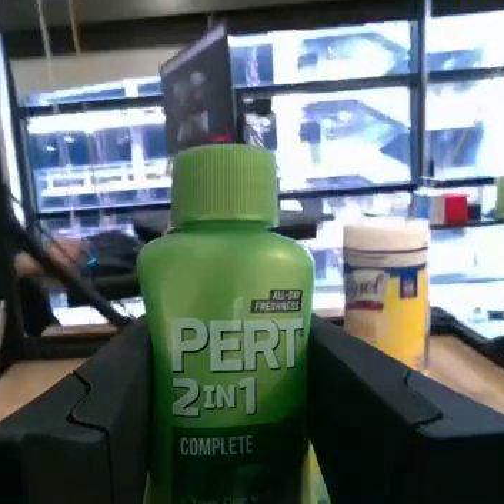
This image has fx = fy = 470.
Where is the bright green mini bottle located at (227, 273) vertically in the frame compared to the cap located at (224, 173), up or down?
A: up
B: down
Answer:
B
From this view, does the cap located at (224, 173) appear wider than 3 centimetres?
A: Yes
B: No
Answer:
B
